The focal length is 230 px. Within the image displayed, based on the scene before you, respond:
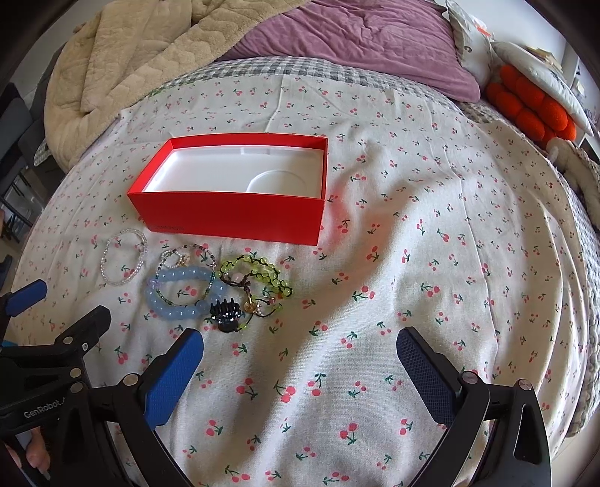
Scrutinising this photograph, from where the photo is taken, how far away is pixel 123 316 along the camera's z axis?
6.36 inches

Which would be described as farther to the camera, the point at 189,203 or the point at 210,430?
the point at 189,203

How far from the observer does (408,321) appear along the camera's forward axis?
0.174m

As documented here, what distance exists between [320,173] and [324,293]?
104 millimetres

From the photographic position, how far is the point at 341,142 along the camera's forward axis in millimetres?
273

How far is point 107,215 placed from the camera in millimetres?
212

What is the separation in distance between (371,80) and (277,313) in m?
0.483

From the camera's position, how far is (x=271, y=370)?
0.500 ft

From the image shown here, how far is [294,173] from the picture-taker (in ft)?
0.649

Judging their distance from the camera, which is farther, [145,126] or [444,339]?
[145,126]

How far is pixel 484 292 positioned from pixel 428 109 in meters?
0.357

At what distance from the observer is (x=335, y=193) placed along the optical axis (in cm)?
24.1

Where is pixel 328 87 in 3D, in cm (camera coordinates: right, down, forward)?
(4.9, -31.8, 32.5)

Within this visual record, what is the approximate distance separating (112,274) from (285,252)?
18.2cm

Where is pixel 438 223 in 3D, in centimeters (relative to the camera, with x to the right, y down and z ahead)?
(15.3, -4.4, 22.1)

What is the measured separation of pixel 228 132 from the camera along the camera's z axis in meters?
0.288

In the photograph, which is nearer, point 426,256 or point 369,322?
point 369,322

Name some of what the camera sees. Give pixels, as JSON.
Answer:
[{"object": "beige quilted blanket", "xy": [123, 64]}, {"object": "purple duvet", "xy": [356, 41]}, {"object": "orange cushion", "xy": [534, 105]}]
